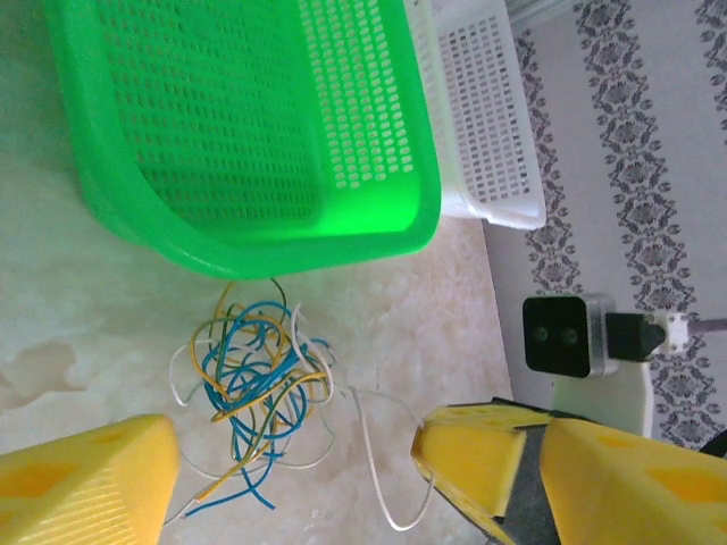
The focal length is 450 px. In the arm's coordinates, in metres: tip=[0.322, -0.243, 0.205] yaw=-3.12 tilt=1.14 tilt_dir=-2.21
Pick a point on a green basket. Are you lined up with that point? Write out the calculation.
Green basket: pixel (253, 133)
Spot straight below the gripper: (30, 434)
Error right in the image ~ 0.094 m
Error up in the image ~ 0.215 m
Image right, in the arm's axes = (cos(yaw), sin(yaw)) = (cos(-3.12), sin(-3.12)) = (-1.000, -0.022)
Image up, in the arm's axes = (-sin(yaw), cos(yaw)) = (0.022, -1.000)
Move = error right * image right + error up * image up = 0.094 * (-1.000, -0.022) + 0.215 * (0.022, -1.000) = (-0.089, -0.217) m
Target = tip + move = (0.322, -0.243) + (-0.089, -0.217) = (0.233, -0.460) m
Length of the move = sqrt((-0.089)**2 + (-0.217)**2) = 0.235 m
Lined up (within 0.02 m)? 0.235 >= 0.02, so no
